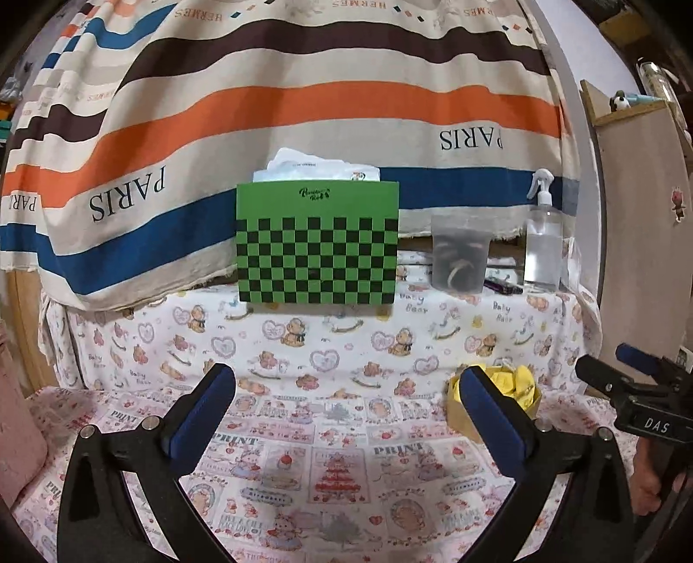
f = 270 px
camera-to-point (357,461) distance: 22.2 centimetres.
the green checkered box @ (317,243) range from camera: 26.7 centimetres.
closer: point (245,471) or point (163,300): Point (245,471).
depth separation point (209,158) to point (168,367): 5.0 centimetres.
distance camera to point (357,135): 33.9 centimetres.
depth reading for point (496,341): 32.6 centimetres.
